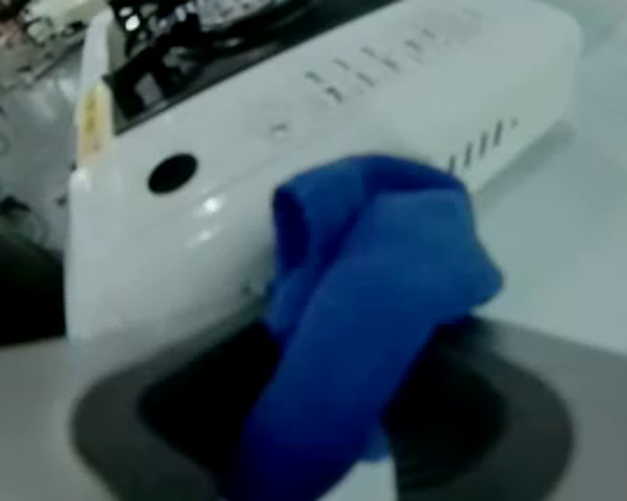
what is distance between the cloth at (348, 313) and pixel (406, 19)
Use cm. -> approx 15.1 cm
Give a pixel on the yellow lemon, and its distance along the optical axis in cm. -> No yellow lemon in view, so I can't say.
